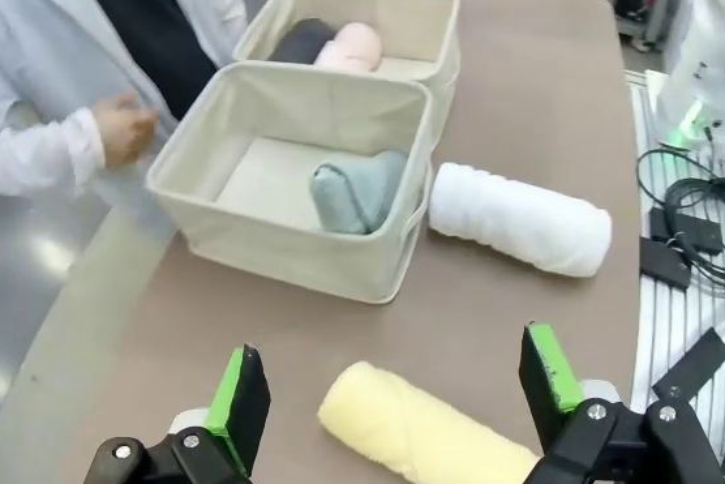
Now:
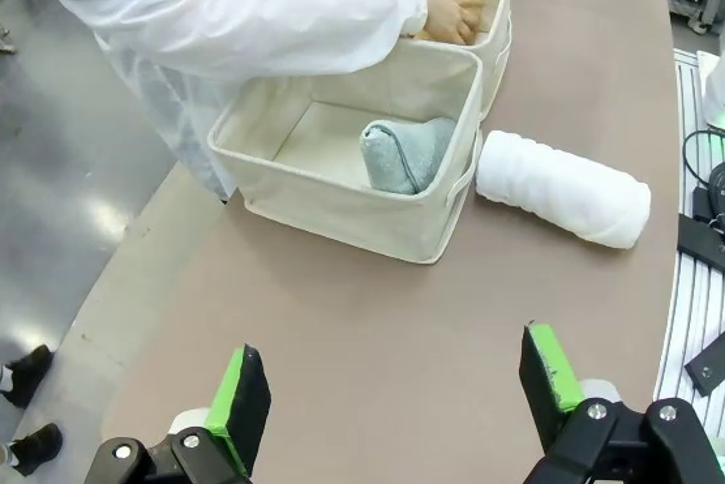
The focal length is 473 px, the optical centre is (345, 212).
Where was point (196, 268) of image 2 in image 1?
[140, 315]
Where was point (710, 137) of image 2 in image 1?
[662, 156]
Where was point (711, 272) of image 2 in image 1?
[672, 291]
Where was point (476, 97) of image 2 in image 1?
[427, 129]
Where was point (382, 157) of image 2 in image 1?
[333, 197]
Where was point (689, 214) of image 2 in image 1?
[646, 235]
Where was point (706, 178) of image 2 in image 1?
[661, 197]
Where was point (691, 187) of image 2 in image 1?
[647, 207]
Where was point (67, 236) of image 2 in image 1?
[11, 277]
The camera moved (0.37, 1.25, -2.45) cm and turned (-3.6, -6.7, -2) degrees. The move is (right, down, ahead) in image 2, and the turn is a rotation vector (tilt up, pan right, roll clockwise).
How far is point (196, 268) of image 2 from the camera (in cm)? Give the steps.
Match in image 1: (140, 315)
Lens distortion: too large to triangulate
Depth ≈ 60.6 cm
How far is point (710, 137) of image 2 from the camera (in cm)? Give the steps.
Match in image 1: (662, 156)
Lens distortion: too large to triangulate
Depth ≈ 71.4 cm
